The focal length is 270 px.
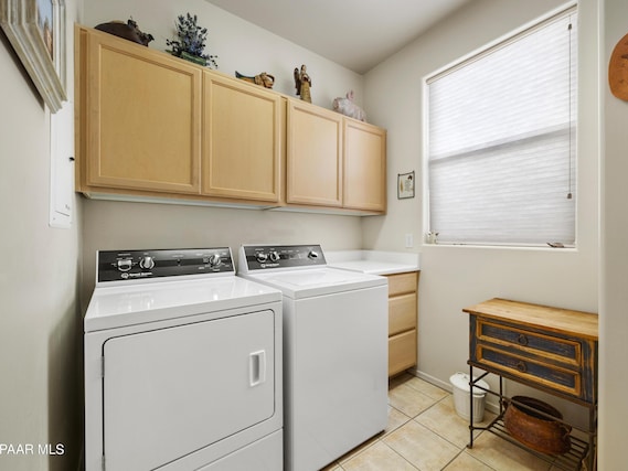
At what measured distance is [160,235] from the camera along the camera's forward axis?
1817mm

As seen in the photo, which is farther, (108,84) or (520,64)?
(520,64)

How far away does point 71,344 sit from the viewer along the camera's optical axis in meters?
1.24

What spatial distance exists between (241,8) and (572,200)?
2.62 m

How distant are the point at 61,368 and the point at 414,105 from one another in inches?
114

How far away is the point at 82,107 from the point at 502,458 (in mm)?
2915

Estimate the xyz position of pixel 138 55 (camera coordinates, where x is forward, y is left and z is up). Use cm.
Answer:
(146, 95, 97)

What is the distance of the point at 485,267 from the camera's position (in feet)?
6.59

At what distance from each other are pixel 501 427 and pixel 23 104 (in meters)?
2.75

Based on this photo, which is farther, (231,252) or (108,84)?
(231,252)

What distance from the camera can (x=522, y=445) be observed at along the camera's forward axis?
1.58 m

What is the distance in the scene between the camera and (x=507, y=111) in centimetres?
198

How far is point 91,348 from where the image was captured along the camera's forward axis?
923mm

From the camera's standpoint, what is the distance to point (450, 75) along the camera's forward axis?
2.28 meters

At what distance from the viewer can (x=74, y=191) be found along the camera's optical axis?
4.20 ft

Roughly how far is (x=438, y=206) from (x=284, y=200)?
4.43 ft

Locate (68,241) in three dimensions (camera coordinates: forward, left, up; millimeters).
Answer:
(1160, 1067, -25)

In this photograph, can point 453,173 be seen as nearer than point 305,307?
No

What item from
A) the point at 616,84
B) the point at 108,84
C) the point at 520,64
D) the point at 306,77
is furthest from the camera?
the point at 306,77

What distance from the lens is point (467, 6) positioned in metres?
2.07

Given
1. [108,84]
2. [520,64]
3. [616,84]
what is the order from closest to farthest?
[616,84]
[108,84]
[520,64]

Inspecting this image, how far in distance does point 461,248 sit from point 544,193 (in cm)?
61

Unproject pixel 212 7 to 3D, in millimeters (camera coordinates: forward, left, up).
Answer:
(2009, 758, 1695)
